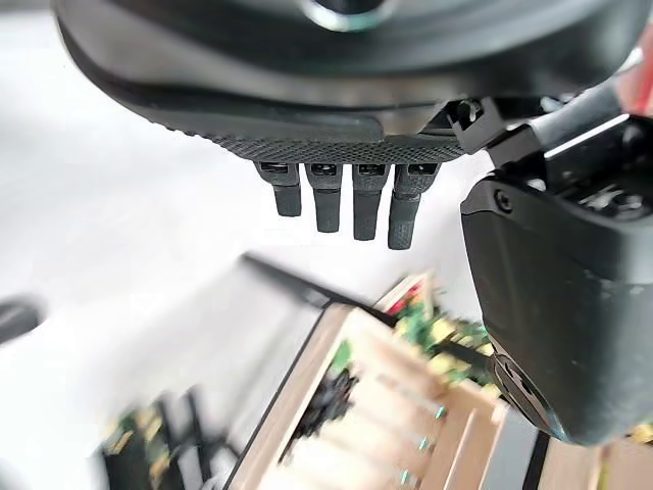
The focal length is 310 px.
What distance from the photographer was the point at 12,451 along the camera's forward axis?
48.7 centimetres

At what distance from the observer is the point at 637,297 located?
5.1 cm

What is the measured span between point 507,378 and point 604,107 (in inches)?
2.92

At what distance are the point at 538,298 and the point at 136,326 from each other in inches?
27.71

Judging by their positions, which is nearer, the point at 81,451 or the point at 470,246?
the point at 470,246

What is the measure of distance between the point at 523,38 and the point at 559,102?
16 millimetres

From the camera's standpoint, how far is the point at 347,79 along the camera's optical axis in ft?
0.154

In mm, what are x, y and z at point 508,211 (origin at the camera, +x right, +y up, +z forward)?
(33, 9, 63)

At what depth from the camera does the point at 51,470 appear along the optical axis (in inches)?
20.83

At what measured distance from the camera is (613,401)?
0.065 m

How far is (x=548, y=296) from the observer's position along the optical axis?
0.206ft

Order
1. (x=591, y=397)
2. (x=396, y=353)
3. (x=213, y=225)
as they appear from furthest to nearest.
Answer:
(x=213, y=225), (x=396, y=353), (x=591, y=397)

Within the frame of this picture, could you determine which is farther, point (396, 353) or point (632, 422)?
point (396, 353)

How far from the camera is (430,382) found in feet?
1.895

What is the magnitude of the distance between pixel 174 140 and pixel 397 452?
70.8cm

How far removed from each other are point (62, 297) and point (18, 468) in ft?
0.948

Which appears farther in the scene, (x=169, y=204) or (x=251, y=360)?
(x=251, y=360)

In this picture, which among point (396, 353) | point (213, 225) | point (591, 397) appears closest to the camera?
point (591, 397)

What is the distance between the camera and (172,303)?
0.639 meters

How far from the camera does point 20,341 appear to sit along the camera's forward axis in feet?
1.594

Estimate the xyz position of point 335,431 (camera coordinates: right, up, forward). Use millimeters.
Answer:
(-14, -299, 529)

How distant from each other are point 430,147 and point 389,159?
1.2 cm

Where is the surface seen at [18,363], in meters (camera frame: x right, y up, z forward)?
(-0.518, -0.173, 0.488)
